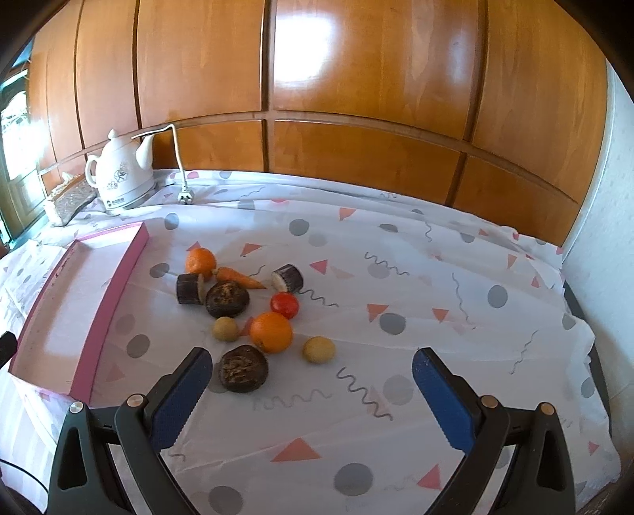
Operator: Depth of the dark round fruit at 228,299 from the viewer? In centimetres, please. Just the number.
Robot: 24.1
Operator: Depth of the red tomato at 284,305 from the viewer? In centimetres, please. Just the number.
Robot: 24.7
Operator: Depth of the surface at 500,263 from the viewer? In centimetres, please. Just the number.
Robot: 32.6
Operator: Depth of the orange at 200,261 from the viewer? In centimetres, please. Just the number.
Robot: 26.7
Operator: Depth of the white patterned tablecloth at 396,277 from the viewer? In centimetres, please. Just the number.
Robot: 31.4
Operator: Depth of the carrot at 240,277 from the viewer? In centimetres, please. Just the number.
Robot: 27.6
